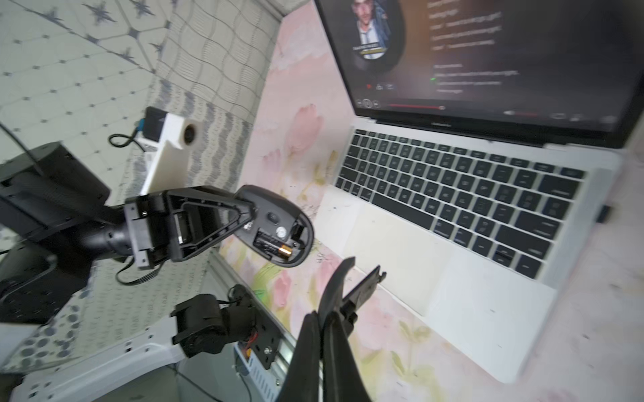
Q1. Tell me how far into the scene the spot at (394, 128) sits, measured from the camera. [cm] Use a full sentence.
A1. The camera sees the spot at (394, 128) at a depth of 33.9 centimeters.

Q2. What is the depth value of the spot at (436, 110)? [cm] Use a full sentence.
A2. The depth of the spot at (436, 110) is 28.1 centimeters.

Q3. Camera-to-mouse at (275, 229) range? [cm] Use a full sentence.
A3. In camera coordinates, the mouse at (275, 229) has a depth of 22.1 centimeters.

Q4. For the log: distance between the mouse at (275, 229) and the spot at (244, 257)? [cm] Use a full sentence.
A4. Between the mouse at (275, 229) and the spot at (244, 257), the distance is 40.7 centimeters.

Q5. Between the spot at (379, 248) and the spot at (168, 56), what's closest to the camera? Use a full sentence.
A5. In the comparison between the spot at (379, 248) and the spot at (168, 56), the closer to the camera is the spot at (379, 248).

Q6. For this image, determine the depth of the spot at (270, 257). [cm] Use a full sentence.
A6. Along the camera's viewing axis, the spot at (270, 257) is 22.8 centimeters out.

